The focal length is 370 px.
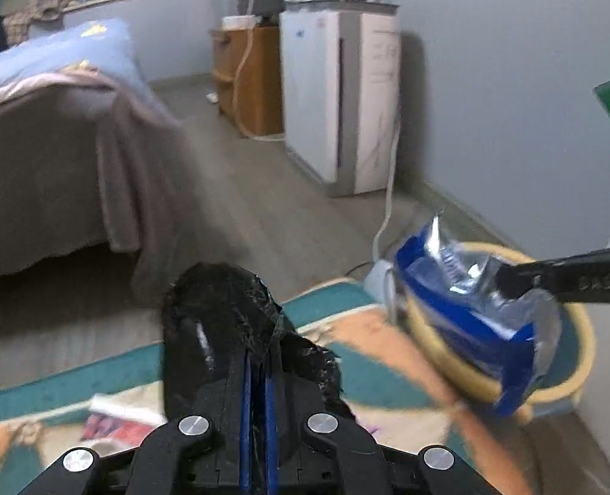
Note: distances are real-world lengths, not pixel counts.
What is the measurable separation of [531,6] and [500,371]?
0.804 m

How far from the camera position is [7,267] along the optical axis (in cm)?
61.6

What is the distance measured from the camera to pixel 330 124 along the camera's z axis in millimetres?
1036

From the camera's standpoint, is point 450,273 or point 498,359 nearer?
point 498,359

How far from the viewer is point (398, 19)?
995 mm

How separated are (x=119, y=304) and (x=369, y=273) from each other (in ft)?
1.911

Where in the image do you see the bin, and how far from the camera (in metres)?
(575,339), 0.382 metres

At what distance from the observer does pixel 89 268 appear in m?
0.853

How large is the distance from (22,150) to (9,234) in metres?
0.182

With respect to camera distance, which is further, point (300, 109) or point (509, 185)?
point (300, 109)

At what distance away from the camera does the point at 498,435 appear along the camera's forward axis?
0.998ft

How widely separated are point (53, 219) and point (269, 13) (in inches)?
47.63

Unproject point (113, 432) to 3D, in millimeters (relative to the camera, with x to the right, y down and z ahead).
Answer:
(-170, 169, 276)

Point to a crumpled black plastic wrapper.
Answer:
[223,321]

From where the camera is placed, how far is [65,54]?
1.891 feet

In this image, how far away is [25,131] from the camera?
0.533 m

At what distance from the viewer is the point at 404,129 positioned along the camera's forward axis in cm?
115.5

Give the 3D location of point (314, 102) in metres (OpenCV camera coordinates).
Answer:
(0.035, -0.440, 1.077)

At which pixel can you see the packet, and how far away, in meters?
(472,308), 0.225 meters

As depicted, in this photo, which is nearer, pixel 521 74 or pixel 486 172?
pixel 521 74
